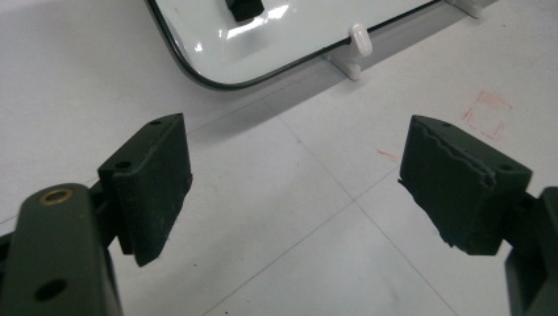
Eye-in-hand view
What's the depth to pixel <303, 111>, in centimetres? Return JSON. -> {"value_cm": 19.6}
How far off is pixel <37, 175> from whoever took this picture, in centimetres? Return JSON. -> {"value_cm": 15.3}
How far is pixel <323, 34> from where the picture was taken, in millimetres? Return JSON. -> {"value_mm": 183}
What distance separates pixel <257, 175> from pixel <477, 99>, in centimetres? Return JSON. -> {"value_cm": 18.3}
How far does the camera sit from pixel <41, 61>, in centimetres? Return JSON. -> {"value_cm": 19.9}
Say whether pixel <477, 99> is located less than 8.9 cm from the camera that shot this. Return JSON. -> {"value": false}
